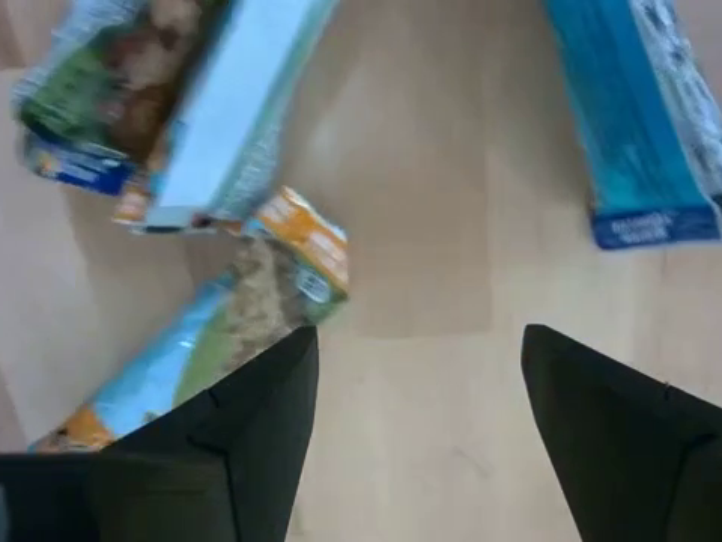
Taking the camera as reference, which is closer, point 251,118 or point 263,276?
point 251,118

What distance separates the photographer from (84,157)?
0.434 ft

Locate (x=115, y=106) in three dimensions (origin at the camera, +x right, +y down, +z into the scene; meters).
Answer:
(-0.061, -0.041, 0.124)

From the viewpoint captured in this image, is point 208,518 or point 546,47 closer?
point 208,518

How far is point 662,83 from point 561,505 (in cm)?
14.4

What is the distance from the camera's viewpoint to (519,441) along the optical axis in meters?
0.167

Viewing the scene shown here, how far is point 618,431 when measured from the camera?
0.232 feet

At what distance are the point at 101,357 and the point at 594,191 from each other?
17.0cm

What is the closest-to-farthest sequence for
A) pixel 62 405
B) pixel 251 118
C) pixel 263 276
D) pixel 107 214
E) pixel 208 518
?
pixel 208 518, pixel 251 118, pixel 263 276, pixel 107 214, pixel 62 405

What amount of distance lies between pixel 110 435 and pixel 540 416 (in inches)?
4.91

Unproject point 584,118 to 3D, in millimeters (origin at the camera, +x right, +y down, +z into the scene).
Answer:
(56, -38, 119)

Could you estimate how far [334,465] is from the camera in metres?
0.178

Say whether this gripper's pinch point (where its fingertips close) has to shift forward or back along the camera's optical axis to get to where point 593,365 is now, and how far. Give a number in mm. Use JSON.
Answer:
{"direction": "back", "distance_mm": 26}

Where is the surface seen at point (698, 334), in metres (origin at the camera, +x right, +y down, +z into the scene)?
(0.106, 0.020, 0.148)

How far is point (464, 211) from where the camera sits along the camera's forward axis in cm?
14.5

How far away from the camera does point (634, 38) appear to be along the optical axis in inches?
4.06

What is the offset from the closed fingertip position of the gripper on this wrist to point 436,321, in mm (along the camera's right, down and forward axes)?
(9, -2, 48)

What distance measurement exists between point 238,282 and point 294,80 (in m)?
0.055

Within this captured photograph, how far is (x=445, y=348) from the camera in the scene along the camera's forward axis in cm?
15.9

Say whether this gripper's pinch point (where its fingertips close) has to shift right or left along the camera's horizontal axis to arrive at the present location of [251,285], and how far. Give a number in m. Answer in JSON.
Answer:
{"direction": "left", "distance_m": 0.046}

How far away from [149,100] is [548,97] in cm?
10.5

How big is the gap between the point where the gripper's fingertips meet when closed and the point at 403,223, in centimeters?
5.1

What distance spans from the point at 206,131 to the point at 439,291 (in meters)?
0.081

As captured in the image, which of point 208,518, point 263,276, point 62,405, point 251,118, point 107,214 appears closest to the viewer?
point 208,518

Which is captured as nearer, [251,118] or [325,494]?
[251,118]

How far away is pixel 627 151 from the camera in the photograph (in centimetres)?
11.6

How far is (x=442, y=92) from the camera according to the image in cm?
13.5
